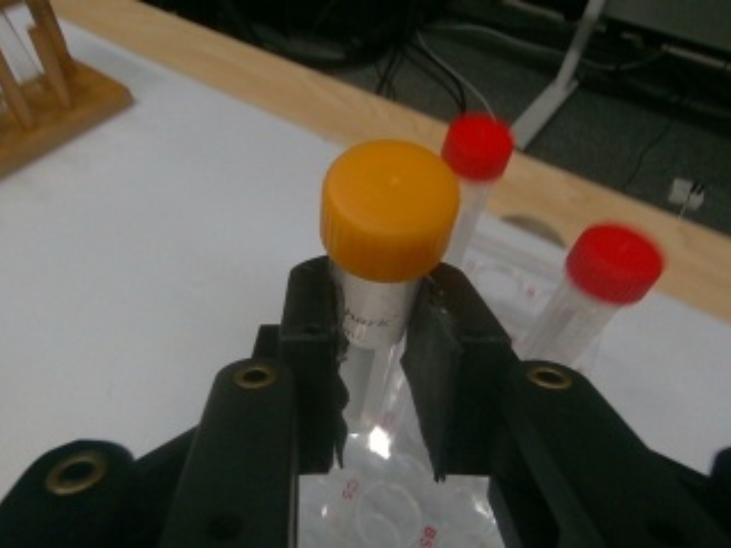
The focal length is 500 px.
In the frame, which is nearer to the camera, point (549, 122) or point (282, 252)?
point (282, 252)

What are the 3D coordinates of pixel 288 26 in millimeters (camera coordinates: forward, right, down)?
(1492, -234, -756)

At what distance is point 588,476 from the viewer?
54 mm

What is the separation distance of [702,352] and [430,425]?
245 millimetres

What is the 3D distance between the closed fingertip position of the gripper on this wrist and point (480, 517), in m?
0.075

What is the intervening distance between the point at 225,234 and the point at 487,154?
0.183m

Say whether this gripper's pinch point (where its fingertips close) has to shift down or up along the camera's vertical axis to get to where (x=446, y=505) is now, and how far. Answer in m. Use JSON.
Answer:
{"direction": "down", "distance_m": 0.059}

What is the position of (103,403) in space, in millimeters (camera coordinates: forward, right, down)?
(220, -121, 60)

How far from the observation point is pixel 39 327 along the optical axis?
24.0cm

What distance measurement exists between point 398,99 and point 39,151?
1313 millimetres

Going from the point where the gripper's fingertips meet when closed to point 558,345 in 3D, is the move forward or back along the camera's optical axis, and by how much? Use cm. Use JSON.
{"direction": "forward", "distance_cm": 4.5}

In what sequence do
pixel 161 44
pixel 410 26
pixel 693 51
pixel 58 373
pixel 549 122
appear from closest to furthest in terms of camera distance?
pixel 58 373 → pixel 161 44 → pixel 549 122 → pixel 410 26 → pixel 693 51

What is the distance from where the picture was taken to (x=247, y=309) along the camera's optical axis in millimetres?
260

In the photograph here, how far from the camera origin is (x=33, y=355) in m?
0.231

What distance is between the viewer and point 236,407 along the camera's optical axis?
0.063m

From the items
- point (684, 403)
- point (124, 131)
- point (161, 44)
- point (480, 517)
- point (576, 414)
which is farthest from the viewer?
point (161, 44)

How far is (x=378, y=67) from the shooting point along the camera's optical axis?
1.614 metres

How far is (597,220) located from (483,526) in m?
0.270

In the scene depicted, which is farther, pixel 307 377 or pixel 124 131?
pixel 124 131

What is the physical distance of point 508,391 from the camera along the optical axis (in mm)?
72

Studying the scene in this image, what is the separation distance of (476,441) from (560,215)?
1.004ft

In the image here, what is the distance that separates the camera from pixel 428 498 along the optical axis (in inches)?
5.65

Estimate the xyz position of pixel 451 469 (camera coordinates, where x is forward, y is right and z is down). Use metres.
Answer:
(0.081, 0.014, 0.032)

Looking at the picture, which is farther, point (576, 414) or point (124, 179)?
point (124, 179)

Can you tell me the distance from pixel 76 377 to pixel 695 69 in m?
2.073

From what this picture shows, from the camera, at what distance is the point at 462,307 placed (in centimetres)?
8.3

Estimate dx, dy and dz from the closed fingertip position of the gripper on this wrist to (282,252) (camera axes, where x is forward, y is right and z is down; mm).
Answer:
(173, -48, -19)
